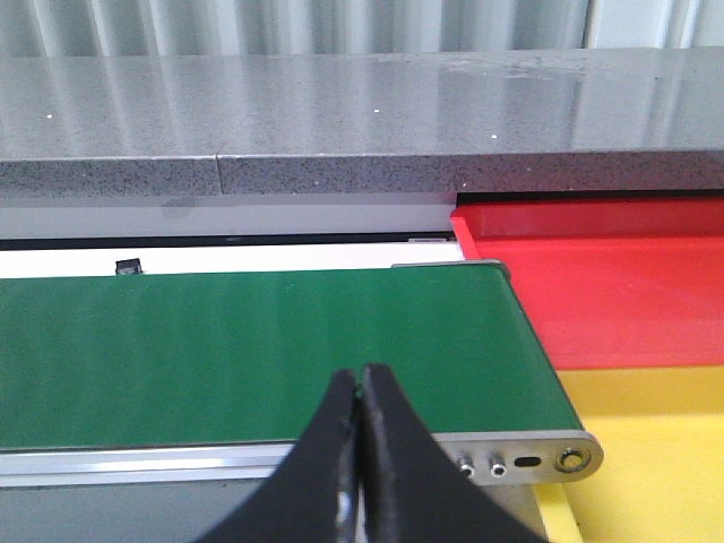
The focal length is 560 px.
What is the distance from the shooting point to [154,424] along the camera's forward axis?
255 millimetres

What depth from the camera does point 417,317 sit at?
1.058ft

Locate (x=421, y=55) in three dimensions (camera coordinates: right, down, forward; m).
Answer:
(0.105, -0.339, 0.939)

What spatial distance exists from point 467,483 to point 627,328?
39.5 centimetres

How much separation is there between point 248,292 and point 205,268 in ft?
0.613

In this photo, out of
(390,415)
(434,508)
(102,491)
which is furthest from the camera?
(102,491)

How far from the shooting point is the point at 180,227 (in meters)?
0.558

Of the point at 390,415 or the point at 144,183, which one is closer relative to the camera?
the point at 390,415

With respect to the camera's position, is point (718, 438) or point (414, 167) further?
point (414, 167)

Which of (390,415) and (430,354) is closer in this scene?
(390,415)

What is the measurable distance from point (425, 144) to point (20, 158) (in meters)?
0.372

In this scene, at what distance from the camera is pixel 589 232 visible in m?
0.548

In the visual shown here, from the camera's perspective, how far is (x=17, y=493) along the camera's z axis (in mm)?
250

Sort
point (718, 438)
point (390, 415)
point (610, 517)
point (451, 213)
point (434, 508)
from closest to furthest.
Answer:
point (434, 508)
point (390, 415)
point (610, 517)
point (718, 438)
point (451, 213)

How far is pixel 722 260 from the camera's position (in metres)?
0.505

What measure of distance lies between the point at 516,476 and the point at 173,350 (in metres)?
0.184

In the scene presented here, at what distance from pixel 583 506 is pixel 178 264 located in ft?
1.286

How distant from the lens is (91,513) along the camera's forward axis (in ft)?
0.848

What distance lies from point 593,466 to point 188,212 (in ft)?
1.416

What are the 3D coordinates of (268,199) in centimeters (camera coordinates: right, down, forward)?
(-8.8, -5.8, 54.8)

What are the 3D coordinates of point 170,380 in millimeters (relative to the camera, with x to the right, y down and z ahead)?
(-94, 61, 280)

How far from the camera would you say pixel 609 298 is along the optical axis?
45.7cm

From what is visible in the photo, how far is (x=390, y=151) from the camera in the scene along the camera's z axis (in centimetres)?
51.2
